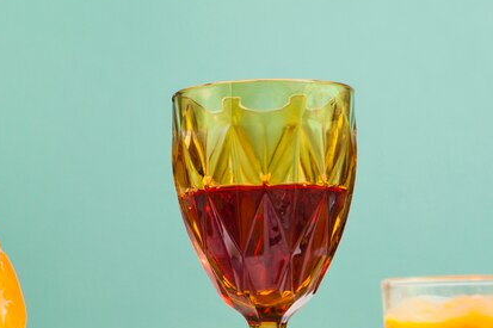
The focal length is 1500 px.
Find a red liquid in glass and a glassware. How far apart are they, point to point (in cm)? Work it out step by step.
Red liquid in glass: pixel (265, 242), depth: about 66.9 cm
Glassware: pixel (265, 230), depth: about 66.8 cm
Gap in the image plane: about 0.5 cm
Depth gap = 66.9 - 66.8 = 0.1 cm
Straight-line distance = sqrt(gap in the image plane^2 + depth gap^2) = sqrt(0.5^2 + 0.1^2) = 0.5 cm
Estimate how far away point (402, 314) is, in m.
0.594
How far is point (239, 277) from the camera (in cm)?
67.8
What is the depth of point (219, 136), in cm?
67.6
